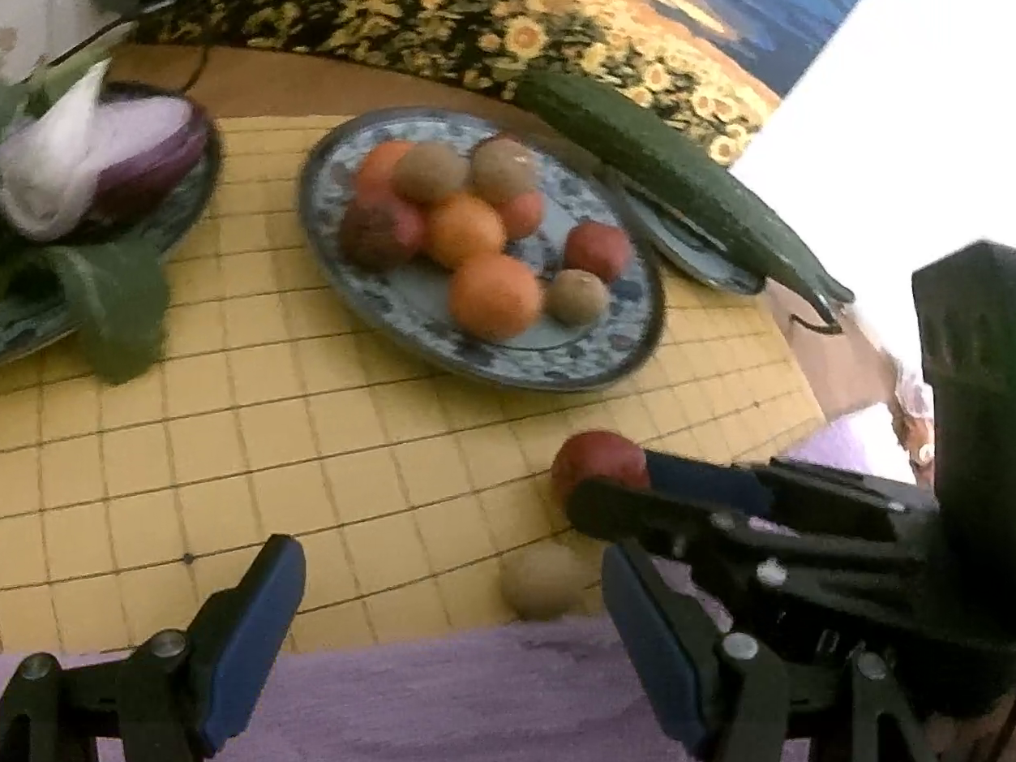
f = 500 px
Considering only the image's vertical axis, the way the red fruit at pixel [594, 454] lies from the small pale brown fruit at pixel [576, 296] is down.
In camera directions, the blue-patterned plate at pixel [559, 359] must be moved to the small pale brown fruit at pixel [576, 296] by 0.3 in right, 1.0 in up and 0.1 in back.
